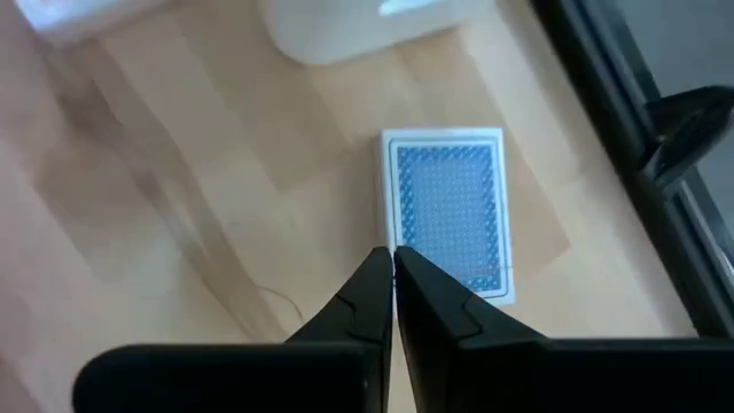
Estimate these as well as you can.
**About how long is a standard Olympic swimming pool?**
50 metres

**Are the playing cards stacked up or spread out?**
Neatly stacked

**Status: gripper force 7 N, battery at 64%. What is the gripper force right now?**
7 N

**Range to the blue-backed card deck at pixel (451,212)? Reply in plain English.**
The blue-backed card deck at pixel (451,212) lies at roughly 0.196 meters from the camera.

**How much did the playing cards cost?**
The photo can't tell me that

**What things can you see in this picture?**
A deck of cards, a wooden surface, white translucent objects, a black-edged frame and black gripper fingers

